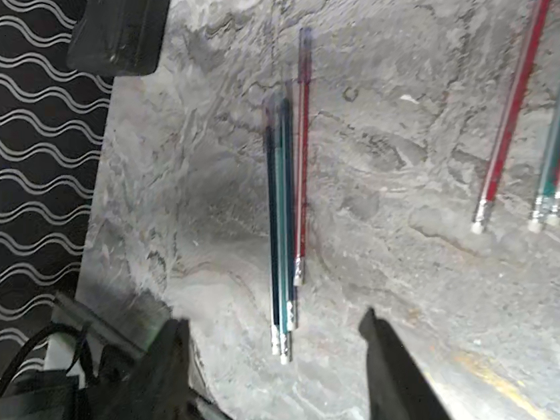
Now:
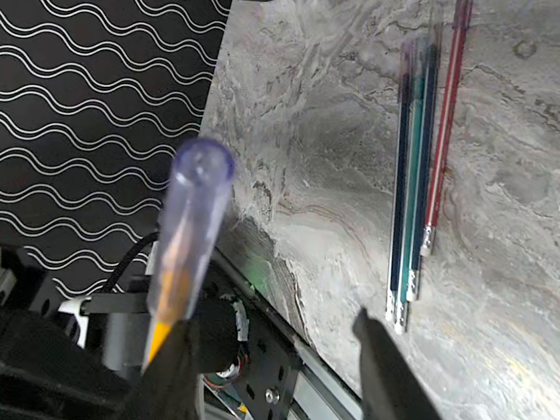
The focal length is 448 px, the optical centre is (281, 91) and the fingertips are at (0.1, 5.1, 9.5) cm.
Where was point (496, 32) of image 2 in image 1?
[330, 82]
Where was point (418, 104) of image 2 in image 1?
[280, 151]
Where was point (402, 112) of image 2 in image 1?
[268, 160]
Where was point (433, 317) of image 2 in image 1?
[311, 340]
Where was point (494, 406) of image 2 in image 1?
[363, 405]
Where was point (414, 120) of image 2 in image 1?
[278, 166]
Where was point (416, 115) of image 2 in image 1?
[279, 161]
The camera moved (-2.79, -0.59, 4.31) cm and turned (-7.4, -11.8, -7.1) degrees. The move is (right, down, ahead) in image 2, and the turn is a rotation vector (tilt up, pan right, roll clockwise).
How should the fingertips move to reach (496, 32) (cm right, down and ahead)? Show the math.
Same point in image 1: (330, 82)
Lens distortion: small
Corrected for the turn = (330, 82) rotated by (7.4, 11.8, 7.1) degrees = (432, 34)
Disparity in x = 432 − 496 = -64 px
Pixels from centre = 432 − 281 = 151 px
Depth = (focal length × move right − pixels from centre × move ahead) ÷ disparity = (448 × (-2.79) − 151 × 4.31) ÷ (-64) = (-1249.92 − 650.81) ÷ (-64) = -1900.73 ÷ (-64) = 29.7 cm
Right of the camera ≈ 14.3 cm
Down from the camera ≈ -3.7 cm
Offset = (right, down, depth) − fingertips = (14.3, -3.7, 29.7) − (0.1, 5.1, 9.5) = (14.2, -8.8, 20.2) cm
Between the fingers? no
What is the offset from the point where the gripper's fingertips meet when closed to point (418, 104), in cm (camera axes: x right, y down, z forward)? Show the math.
Same point in image 1: (280, 151)
Lens distortion: small
Corrected for the turn = (280, 151) rotated by (7.4, 11.8, 7.1) degrees = (369, 99)
Disparity in x = 369 − 418 = -49 px
Pixels from centre = 369 − 281 = 88 px
Depth = (focal length × move right − pixels from centre × move ahead) ÷ disparity = (448 × (-2.79) − 88 × 4.31) ÷ (-49) = (-1249.92 − 379.28) ÷ (-49) = -1629.2 ÷ (-49) = 33.2 cm
Right of the camera = (x − centre x) × depth ÷ focal length = (418 − 281) × 33.2 ÷ 448 = 10.2 cm
Down from the camera = (y − centre y) × depth ÷ focal length = (104 − 91) × 33.2 ÷ 448 = 1.0 cm
Offset = (right, down, depth) − fingertips = (10.2, 1.0, 33.2) − (0.1, 5.1, 9.5) = (10.1, -4.1, 23.7) cm
Between the fingers? no
